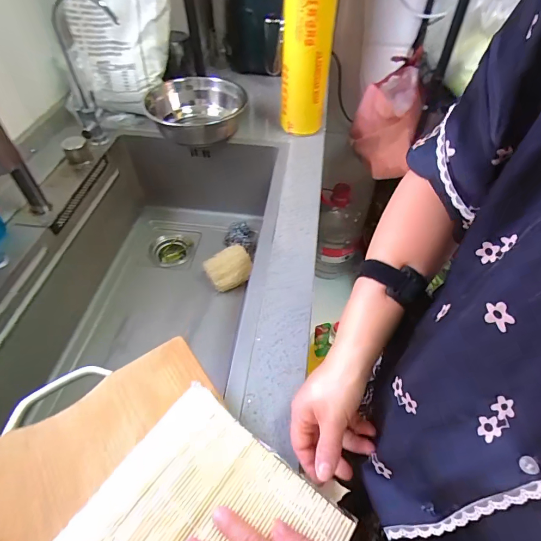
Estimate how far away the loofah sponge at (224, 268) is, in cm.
74.6
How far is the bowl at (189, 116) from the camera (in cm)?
75.7
